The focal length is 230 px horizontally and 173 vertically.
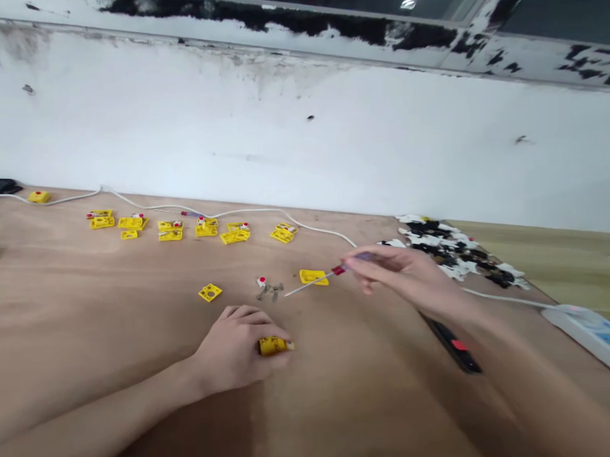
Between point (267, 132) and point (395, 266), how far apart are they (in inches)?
16.51

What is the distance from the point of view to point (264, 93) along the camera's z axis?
1.415 feet

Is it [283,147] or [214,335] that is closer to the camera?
[214,335]

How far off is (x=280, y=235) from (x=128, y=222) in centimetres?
35.0

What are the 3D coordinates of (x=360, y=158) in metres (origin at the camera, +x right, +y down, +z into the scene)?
(0.126, -0.226, 0.622)

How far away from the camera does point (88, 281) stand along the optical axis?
307 millimetres

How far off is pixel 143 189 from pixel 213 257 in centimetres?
33.2

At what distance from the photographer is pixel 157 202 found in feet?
1.718

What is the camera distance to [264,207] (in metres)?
0.638

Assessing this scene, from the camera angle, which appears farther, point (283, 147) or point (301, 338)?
point (283, 147)

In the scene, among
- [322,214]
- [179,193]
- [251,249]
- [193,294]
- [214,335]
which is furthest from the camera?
[322,214]

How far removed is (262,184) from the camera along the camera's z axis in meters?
0.600

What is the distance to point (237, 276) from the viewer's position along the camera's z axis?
0.425 metres

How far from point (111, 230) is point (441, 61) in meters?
0.784

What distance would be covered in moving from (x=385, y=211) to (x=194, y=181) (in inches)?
22.00

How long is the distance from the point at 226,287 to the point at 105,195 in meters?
0.479

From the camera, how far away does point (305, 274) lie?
48.3 cm

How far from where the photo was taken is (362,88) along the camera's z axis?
48.2 centimetres

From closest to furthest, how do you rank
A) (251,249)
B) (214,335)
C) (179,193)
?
(214,335), (251,249), (179,193)

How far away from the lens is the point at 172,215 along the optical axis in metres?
0.499

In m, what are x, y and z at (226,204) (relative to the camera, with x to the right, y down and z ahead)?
(-0.209, -0.086, 0.602)

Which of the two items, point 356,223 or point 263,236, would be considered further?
point 356,223

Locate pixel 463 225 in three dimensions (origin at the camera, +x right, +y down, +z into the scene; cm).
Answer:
(44.9, -1.8, 90.0)
